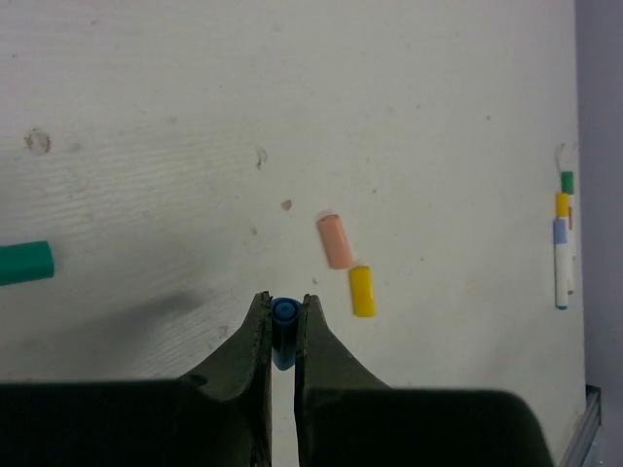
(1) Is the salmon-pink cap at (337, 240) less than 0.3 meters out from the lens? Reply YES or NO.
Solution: YES
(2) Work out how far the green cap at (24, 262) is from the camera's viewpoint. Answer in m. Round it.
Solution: I'd estimate 0.12 meters.
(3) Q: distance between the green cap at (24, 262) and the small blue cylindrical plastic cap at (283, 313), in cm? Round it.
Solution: Just about 8 centimeters.
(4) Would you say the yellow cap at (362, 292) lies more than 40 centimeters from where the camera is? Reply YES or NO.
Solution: NO
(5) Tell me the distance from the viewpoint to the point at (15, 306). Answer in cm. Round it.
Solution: Its depth is about 13 centimeters.
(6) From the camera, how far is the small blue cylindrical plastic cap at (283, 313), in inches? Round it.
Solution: Close to 5 inches.
